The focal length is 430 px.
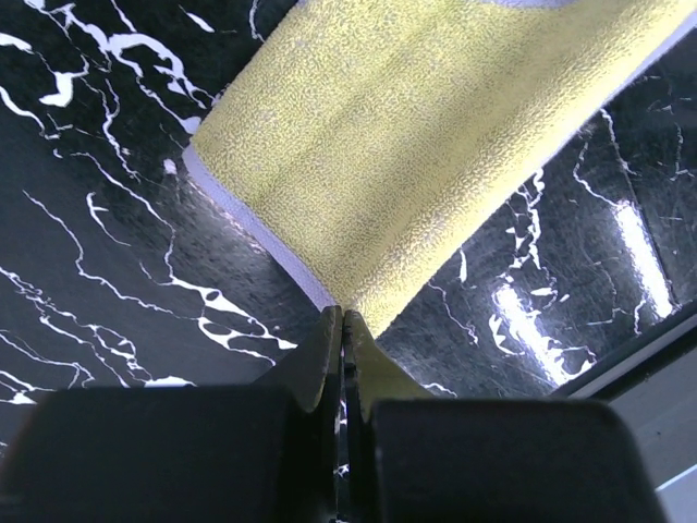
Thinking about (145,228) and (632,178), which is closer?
(145,228)

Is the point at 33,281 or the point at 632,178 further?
the point at 632,178

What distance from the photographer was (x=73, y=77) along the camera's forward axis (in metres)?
0.166

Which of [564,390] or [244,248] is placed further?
[564,390]

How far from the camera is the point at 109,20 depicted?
16.0cm

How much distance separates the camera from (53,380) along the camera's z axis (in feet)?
0.717

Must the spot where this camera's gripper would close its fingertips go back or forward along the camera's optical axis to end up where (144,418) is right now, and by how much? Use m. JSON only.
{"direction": "back", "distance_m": 0.116}

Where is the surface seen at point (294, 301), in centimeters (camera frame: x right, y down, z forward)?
(-2.9, 1.9, 22.3)

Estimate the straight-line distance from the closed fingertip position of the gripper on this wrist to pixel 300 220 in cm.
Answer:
5.2

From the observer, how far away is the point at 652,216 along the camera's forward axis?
0.239 meters

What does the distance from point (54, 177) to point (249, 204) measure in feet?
0.281

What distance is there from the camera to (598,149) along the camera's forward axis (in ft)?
0.710

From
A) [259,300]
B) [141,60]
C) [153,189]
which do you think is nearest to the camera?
[141,60]

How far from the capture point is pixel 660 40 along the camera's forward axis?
0.150 metres

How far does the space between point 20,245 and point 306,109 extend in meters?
0.142

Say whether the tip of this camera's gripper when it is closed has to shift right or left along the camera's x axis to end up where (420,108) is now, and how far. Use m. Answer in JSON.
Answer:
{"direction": "right", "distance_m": 0.031}

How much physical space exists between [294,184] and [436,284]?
10.0 cm

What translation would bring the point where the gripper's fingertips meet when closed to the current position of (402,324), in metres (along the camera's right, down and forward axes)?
(0.031, 0.014, 0.092)

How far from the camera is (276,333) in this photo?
9.04 inches

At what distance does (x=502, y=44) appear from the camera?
0.558ft

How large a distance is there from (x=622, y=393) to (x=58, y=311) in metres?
0.352

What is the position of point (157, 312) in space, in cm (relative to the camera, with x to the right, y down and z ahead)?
(-9.7, 2.3, 21.3)

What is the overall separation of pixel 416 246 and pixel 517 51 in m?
0.089

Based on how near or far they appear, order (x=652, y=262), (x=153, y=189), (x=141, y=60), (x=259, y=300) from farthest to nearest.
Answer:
(x=652, y=262), (x=259, y=300), (x=153, y=189), (x=141, y=60)

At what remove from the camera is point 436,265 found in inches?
6.38

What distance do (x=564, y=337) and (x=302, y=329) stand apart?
21.2 centimetres

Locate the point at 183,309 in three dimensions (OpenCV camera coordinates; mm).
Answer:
(-84, 23, 215)
